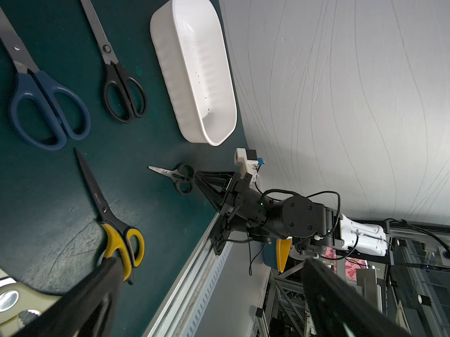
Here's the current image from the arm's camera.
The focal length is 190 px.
Measured along the approach axis, the fingertips are short of the white storage box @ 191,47 by 40.6 centimeters.
Relative to the end effector, the white storage box falls on the left.
The Euclidean distance from the gripper fingertips to the black-handled scissors @ 181,174 is 28.5 centimeters.
